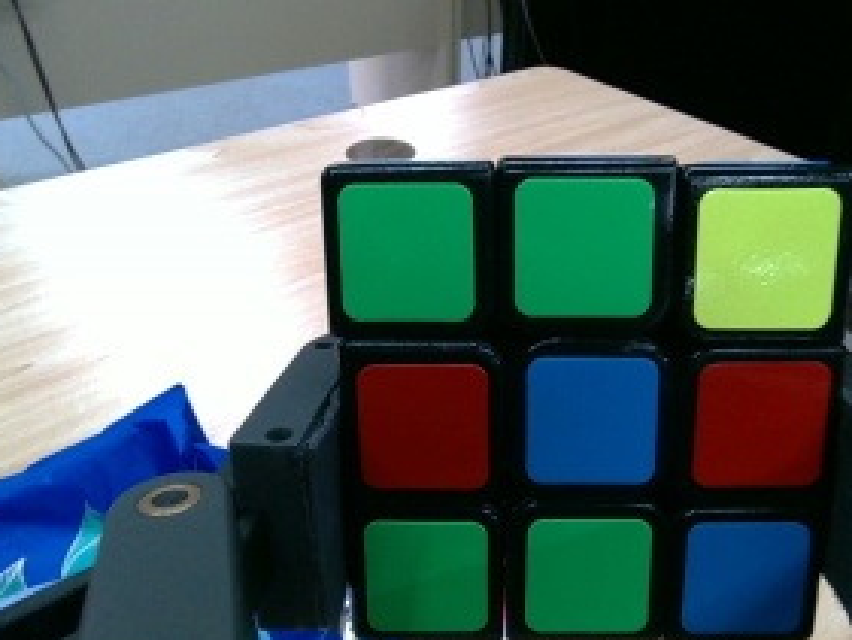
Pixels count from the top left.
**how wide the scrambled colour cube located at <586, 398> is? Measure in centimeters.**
6 cm.

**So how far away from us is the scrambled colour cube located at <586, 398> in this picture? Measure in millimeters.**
76 mm.

